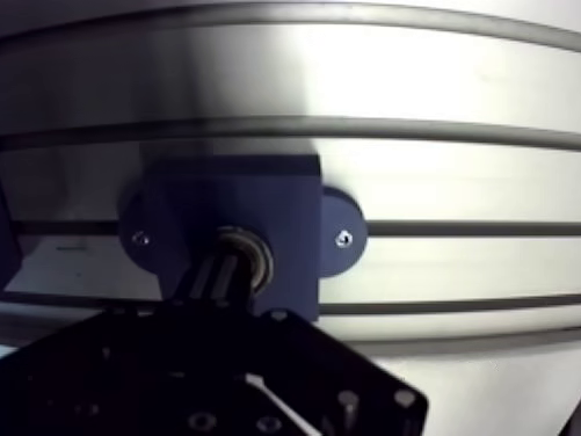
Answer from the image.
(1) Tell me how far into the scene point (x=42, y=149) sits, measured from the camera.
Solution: Around 19.5 centimeters.
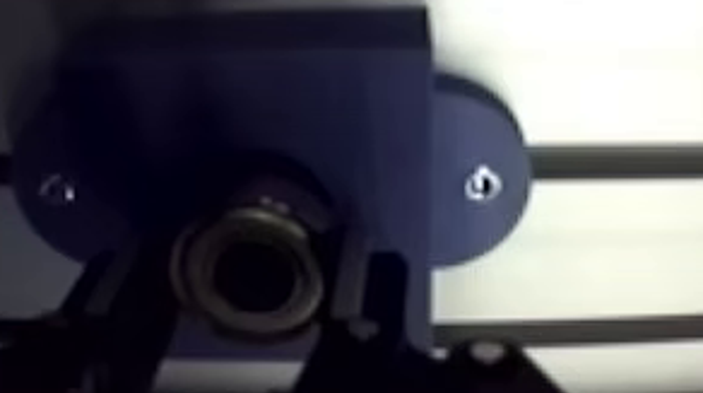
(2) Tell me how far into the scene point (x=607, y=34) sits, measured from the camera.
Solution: Around 19.2 centimeters.
